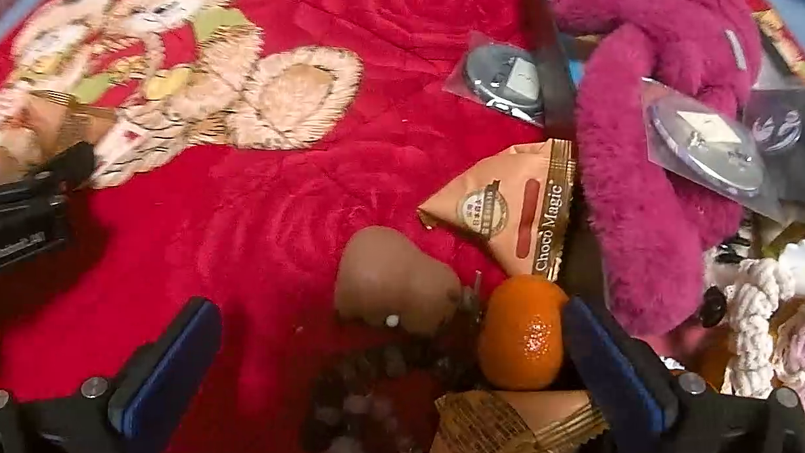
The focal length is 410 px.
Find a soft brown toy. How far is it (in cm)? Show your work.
Location: (390, 283)
Endpoints: (339, 266), (461, 298)
Span in the image = √((461 − 339)² + (298 − 266)²) = 126 px
Physical span ≈ 4.0 cm
Depth = focal length × physical span / span in the image = 410 × 4.0 / 126 = 13.0 cm
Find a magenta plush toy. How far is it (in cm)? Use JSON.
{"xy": [671, 13], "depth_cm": 13.8}
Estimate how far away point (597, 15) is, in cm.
17.2
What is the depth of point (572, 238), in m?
0.131
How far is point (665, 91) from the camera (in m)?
0.130
